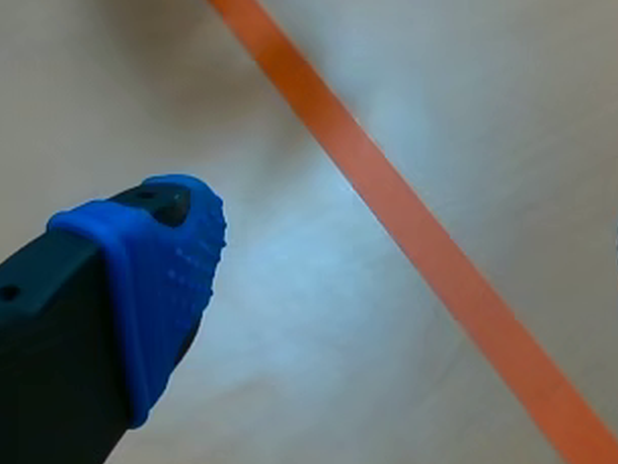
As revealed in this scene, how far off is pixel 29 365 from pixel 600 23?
33.5cm

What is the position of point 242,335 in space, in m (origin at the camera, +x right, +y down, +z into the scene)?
(-0.023, 0.036, 0.286)

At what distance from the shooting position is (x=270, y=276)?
0.974 feet

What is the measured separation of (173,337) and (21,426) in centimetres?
3.4

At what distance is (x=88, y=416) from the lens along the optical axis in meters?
0.105

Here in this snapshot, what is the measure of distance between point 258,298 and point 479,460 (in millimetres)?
95

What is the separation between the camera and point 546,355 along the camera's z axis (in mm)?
286

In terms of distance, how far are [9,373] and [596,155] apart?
0.286 m

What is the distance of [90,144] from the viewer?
0.320m

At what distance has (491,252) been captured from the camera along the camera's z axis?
0.304m

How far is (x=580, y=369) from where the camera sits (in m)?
0.284

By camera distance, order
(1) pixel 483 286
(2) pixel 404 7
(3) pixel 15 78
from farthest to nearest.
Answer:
(2) pixel 404 7
(3) pixel 15 78
(1) pixel 483 286

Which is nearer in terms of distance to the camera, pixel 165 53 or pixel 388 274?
pixel 388 274

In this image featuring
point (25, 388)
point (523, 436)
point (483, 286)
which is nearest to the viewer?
point (25, 388)

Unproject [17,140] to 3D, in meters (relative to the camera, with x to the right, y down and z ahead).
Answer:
(-0.114, -0.036, 0.319)

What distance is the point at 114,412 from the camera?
4.40 inches

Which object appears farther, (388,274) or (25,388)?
(388,274)

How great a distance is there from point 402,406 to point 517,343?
0.160ft

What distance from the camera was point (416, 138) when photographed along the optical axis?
0.326m

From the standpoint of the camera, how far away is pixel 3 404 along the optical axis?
0.088 m

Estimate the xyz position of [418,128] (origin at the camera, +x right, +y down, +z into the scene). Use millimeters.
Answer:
(46, -43, 328)

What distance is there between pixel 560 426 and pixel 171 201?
0.203m

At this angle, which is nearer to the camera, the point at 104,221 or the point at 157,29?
the point at 104,221
